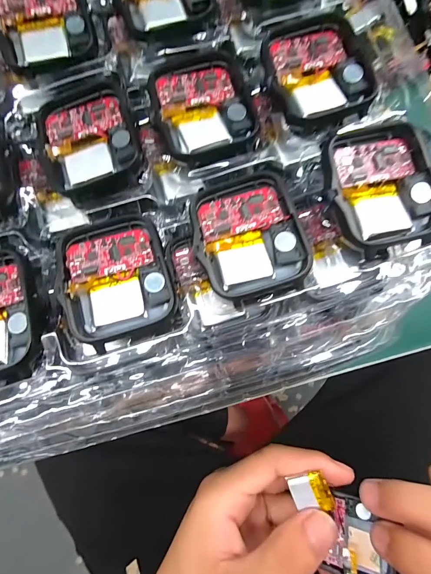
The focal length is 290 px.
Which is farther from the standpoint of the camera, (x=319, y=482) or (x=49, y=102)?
(x=319, y=482)

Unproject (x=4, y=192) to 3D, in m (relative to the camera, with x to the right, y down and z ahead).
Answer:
(-0.078, -0.035, 0.108)

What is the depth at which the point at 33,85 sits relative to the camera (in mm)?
119

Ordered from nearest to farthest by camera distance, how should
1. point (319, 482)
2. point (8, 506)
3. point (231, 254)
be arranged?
point (231, 254) → point (319, 482) → point (8, 506)

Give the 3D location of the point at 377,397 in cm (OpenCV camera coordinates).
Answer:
(24.7, 16.9, 44.5)

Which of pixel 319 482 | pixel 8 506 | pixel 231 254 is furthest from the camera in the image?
pixel 8 506

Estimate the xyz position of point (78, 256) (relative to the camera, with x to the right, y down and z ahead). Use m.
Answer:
(-0.050, -0.011, 0.107)

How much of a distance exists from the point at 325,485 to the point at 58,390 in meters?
0.14

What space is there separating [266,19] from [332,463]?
221 millimetres

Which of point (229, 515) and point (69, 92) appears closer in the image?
point (69, 92)

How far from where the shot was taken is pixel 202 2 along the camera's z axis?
0.12m

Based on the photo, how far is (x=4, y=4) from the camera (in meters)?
0.12

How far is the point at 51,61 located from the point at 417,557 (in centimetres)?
26.4

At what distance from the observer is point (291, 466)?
16.9cm

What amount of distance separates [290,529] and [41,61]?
0.25 m

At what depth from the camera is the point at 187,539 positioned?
0.17m

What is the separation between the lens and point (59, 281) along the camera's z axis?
102 millimetres

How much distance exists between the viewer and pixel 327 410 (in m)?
0.45

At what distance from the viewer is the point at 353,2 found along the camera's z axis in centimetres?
21.9

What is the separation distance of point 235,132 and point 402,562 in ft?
0.66

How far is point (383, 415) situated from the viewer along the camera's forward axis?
440 millimetres

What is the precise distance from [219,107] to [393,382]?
18.51 inches

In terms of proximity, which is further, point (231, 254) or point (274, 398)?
point (274, 398)
